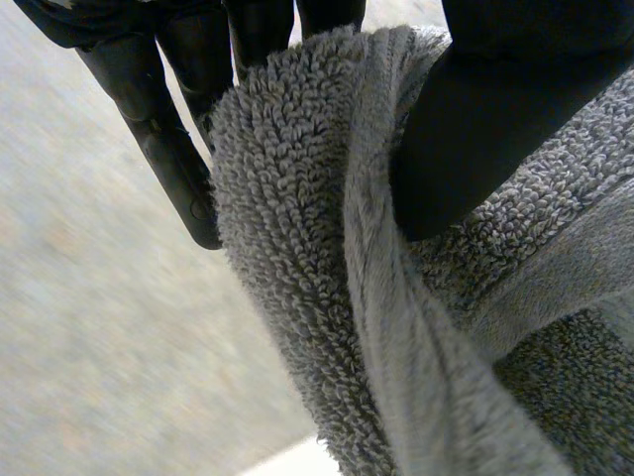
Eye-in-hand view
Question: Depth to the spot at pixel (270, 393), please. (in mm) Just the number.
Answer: 584

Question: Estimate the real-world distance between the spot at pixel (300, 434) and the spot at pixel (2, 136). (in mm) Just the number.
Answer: 590

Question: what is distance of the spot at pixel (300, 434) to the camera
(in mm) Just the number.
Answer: 591

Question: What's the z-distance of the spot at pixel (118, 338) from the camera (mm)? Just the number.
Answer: 527

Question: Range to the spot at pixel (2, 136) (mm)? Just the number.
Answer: 510

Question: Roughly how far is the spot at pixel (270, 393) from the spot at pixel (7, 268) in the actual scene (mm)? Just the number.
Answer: 392

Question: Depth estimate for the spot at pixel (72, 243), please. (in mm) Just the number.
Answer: 523

